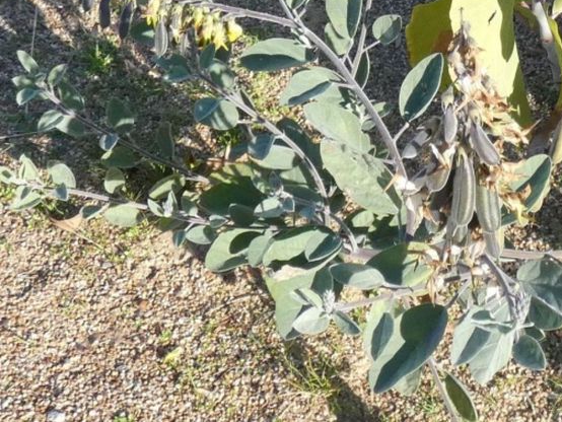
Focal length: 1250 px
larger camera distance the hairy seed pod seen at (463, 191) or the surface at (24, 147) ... the surface at (24, 147)
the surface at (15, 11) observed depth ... 1.68 m
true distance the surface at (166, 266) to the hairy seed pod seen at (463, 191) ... 0.55 m
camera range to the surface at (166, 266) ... 1.43 m
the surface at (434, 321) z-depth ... 1.11 m
